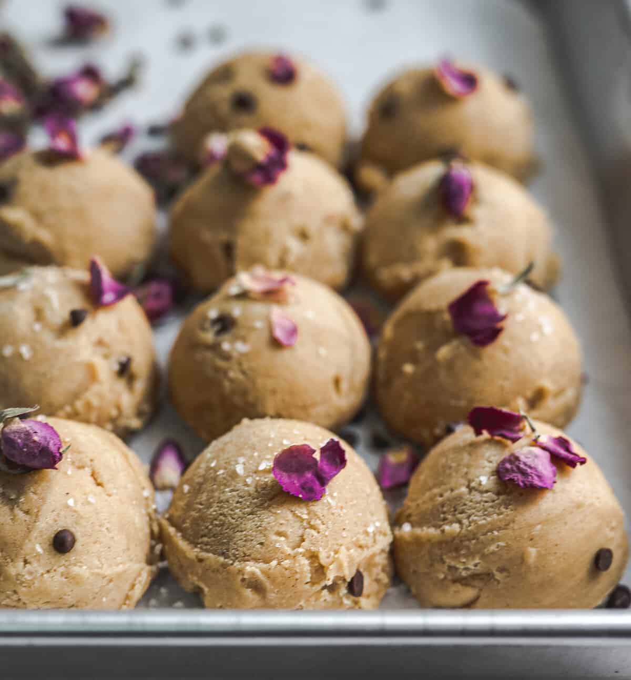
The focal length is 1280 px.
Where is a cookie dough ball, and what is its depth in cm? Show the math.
Position in the image: (276, 527)
Opposite edges: (173, 503), (389, 557)
Size in pixels = √((389 - 173)² + (557 - 503)²) = 223 px
Physical size ≈ 5.0 cm
Depth = focal length × physical size / size in pixels = 1280 × 5.0 / 223 = 28.7 cm
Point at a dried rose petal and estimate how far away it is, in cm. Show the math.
Position in the image: (477, 315)
Opposite edges: (468, 288), (486, 345)
Size in pixels = √((486 - 468)² + (345 - 288)²) = 60 px
Physical size ≈ 1.5 cm
Depth = focal length × physical size / size in pixels = 1280 × 1.5 / 60 = 32.0 cm
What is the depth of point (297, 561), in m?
0.280
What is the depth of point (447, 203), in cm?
34.4
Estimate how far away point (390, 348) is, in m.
0.332
